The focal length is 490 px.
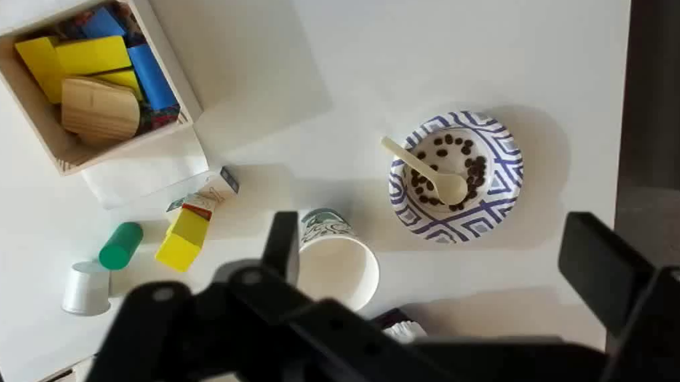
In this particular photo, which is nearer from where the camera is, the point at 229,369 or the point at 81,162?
the point at 229,369

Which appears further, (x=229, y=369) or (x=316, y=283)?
(x=316, y=283)

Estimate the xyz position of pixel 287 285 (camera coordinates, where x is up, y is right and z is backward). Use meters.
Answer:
(-0.022, -0.012, -0.114)

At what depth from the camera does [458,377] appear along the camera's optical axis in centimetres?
7.8

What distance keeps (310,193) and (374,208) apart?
0.255 feet

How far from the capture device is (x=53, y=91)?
46.5cm

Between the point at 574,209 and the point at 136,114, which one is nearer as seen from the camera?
the point at 136,114

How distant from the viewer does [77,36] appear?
0.461 metres

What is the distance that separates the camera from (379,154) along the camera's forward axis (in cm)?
55.1

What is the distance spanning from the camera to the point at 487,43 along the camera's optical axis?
525 millimetres

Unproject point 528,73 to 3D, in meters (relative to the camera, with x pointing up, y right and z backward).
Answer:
(0.130, 0.209, -0.542)

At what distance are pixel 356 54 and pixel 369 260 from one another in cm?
21.5

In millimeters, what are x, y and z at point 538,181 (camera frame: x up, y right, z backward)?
(11, 237, -586)

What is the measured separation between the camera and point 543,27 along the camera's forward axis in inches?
20.74

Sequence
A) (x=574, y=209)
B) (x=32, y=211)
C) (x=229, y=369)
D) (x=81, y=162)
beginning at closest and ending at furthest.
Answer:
(x=229, y=369), (x=81, y=162), (x=32, y=211), (x=574, y=209)

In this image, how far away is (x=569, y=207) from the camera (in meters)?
0.602

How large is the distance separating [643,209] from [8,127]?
1.458 m

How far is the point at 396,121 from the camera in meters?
0.541

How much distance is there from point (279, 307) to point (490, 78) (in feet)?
1.618

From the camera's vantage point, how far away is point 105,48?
0.455 meters

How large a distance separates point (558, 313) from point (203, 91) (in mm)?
525

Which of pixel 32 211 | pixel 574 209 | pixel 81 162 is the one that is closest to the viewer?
pixel 81 162

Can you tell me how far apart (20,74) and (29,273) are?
23.2cm
